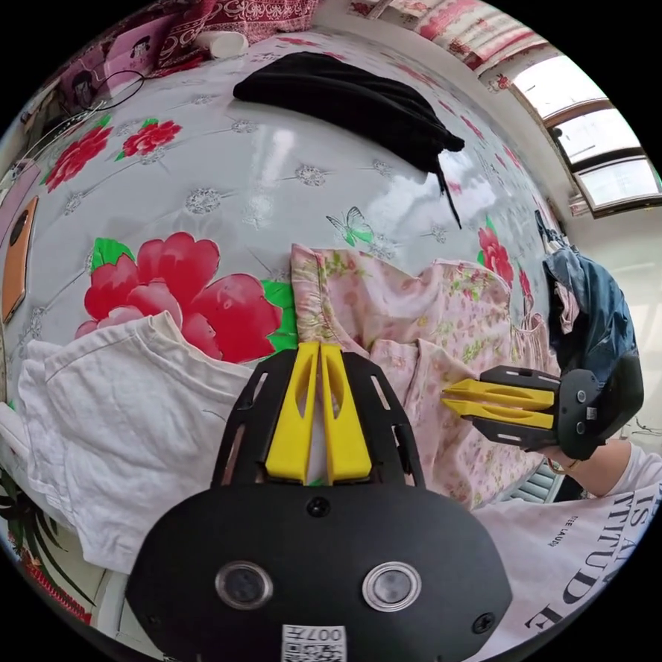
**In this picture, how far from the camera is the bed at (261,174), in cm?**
19.0 cm

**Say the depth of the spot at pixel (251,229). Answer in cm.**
18.1 cm

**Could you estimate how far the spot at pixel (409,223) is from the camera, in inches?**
10.2 in

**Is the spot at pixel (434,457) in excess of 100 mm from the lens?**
yes

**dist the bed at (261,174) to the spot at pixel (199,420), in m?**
0.250 m

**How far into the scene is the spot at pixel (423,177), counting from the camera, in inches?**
11.5 in

